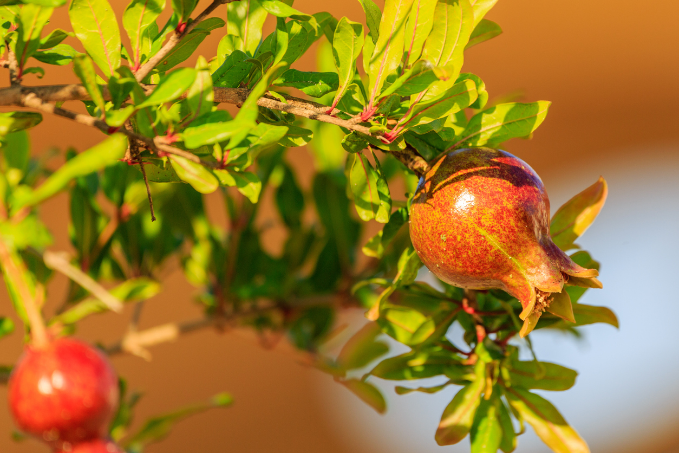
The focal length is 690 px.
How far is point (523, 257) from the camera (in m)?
0.262
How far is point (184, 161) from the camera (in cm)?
24.4
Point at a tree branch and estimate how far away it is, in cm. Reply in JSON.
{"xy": [221, 98], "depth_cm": 26.6}
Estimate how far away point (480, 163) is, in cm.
26.8
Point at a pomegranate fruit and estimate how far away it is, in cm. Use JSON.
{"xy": [494, 232], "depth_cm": 25.8}
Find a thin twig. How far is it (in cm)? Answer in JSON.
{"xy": [82, 279], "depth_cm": 21.8}
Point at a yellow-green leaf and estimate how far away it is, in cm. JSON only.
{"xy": [578, 214], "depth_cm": 31.0}
